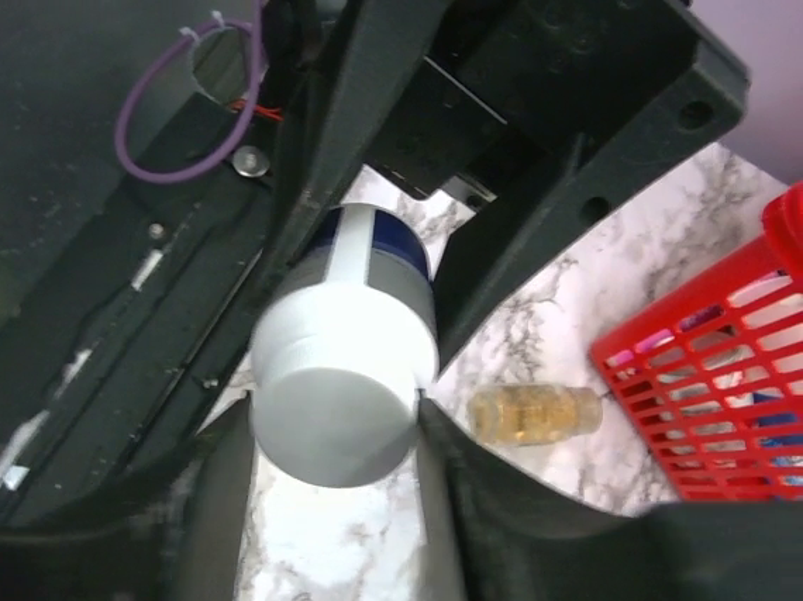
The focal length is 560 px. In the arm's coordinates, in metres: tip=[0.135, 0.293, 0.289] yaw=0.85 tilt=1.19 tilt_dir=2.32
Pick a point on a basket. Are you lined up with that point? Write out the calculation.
Basket: at (705, 369)
Going straight down, the gripper lands at: (333, 413)
Gap right in the image ≈ 0.294 m
Gap up in the image ≈ 0.067 m
Image right, in the arm's axes = (cos(yaw), sin(yaw)) = (cos(0.85), sin(0.85)) = (0.660, 0.751)
Image up, in the arm's axes = (-sin(yaw), cos(yaw)) = (-0.751, 0.660)
Move = gap right × image right + gap up × image up = 0.294 × (0.660, 0.751) + 0.067 × (-0.751, 0.660) = (0.144, 0.265) m
Target = tip + move = (0.135, 0.293) + (0.144, 0.265) = (0.279, 0.558) m
Distance to move = √(0.144² + 0.265²) = 0.302 m
Lined up (within 0.02 m)? 0.302 ≥ 0.02, so no
